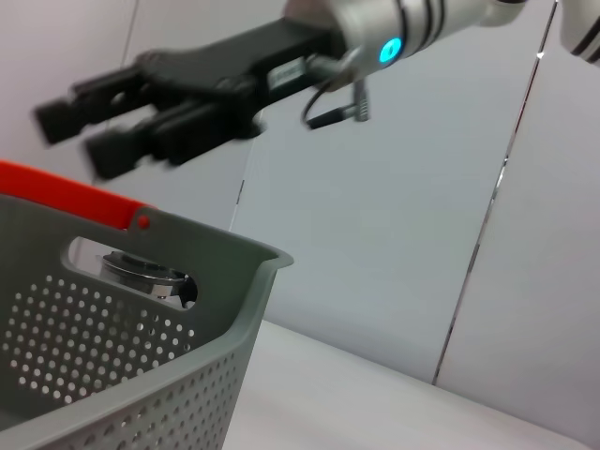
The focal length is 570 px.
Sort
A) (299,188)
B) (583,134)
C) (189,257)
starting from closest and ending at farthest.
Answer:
(189,257)
(583,134)
(299,188)

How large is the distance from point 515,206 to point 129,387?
2.314ft

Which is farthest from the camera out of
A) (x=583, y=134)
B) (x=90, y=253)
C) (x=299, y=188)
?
(x=299, y=188)

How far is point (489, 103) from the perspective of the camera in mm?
812

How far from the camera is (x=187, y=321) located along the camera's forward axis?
393mm

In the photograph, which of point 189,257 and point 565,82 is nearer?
point 189,257

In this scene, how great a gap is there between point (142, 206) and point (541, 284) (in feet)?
1.934

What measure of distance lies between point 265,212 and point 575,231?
1.467ft

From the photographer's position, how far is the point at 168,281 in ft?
1.779

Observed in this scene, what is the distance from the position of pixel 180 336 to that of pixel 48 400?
0.118 metres

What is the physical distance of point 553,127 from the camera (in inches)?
30.85

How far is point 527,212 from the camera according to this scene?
79.2 centimetres

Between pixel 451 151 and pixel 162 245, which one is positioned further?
pixel 451 151

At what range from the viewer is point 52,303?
0.421 metres

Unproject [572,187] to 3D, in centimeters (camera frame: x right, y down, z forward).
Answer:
(37.4, -5.5, 77.5)

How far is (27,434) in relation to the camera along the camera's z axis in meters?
0.157

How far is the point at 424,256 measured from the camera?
83.3 centimetres

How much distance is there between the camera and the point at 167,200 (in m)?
0.968

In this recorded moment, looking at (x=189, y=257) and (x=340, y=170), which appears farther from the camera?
(x=340, y=170)

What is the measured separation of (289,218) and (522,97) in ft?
1.243

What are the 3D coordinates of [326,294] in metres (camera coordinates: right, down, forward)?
(0.051, 0.102, 0.880)

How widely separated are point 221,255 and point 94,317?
11.0cm

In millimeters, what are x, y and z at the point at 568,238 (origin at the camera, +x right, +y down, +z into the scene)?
(369, 13, 775)
